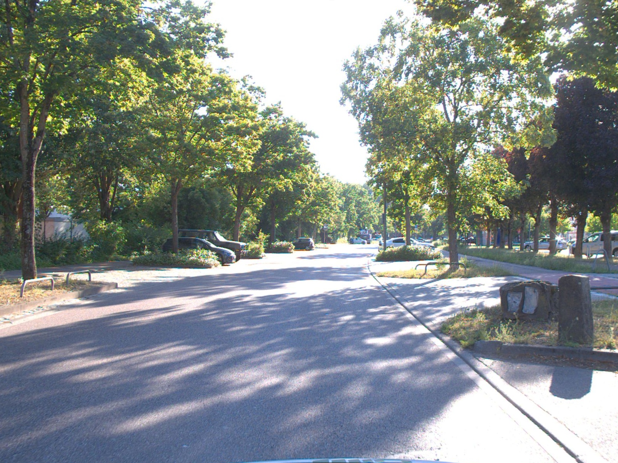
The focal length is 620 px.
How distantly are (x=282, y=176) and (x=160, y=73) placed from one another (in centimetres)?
3498

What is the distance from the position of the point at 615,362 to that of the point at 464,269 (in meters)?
16.2

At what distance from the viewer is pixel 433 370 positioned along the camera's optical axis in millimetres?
7041

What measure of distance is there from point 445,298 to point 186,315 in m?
6.20

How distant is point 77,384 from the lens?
633cm

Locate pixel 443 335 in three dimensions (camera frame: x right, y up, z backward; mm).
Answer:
(2073, -1520, -9511)

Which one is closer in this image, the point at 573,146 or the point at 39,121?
the point at 39,121

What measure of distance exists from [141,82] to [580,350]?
15895 mm

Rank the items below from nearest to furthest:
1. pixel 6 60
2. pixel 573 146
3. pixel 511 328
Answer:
pixel 511 328, pixel 6 60, pixel 573 146

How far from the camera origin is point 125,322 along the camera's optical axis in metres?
11.0

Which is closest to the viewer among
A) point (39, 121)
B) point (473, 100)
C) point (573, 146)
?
point (39, 121)

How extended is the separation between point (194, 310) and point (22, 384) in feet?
19.7

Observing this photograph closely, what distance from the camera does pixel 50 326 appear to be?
35.3ft

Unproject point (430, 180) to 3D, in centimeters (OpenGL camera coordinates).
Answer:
(463, 186, -2369)

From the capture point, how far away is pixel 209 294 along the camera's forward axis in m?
15.7

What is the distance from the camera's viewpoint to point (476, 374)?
22.7 feet

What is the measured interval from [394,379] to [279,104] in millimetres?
43192

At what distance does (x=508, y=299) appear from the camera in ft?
33.5

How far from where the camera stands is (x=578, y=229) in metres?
39.2

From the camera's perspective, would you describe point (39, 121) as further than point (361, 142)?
No

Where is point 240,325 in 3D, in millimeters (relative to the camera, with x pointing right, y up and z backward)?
(-1128, -1487, -10417)

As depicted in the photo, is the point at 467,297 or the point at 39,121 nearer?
the point at 467,297

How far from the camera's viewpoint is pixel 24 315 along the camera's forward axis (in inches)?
480
